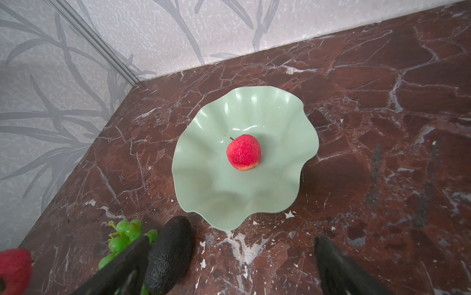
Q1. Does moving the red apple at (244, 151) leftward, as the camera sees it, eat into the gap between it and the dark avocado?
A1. yes

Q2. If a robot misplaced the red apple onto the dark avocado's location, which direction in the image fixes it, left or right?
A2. right

